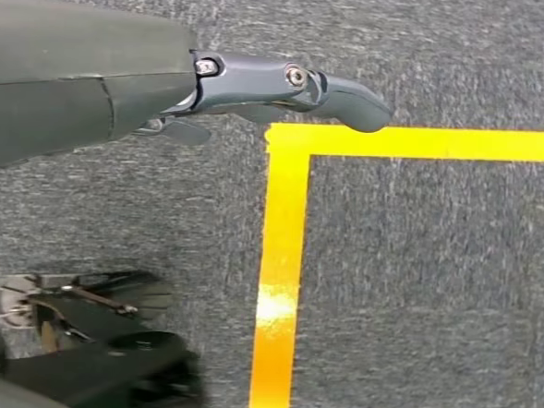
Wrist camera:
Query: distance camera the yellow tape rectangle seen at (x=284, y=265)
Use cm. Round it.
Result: 44 cm
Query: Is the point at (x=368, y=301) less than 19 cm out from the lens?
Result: nope
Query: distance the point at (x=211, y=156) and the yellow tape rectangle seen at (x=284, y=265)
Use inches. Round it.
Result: 6 in
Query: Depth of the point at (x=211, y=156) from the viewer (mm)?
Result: 423 mm
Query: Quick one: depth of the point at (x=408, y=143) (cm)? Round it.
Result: 43 cm
